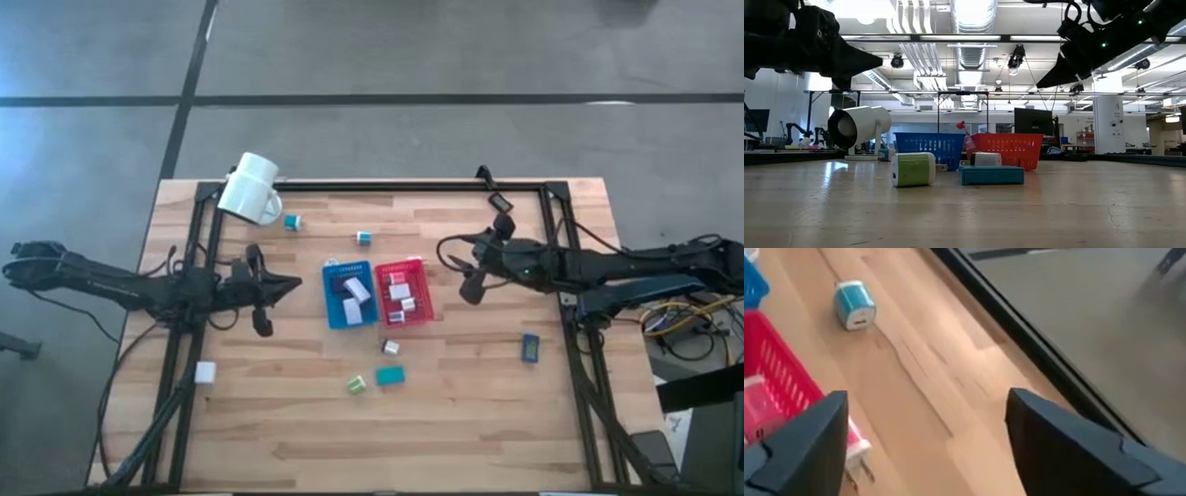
* **Euclidean the teal block seen at (855, 306)–pixel (1103, 307) (feet):** 7.0
* **estimated depth of pixel (755, 469) (feet):** 0.2
* **the teal block seen at (855, 306) depth from viewpoint (feet):** 1.1
* **camera-to-pixel (1040, 260) distance (feet):** 7.8
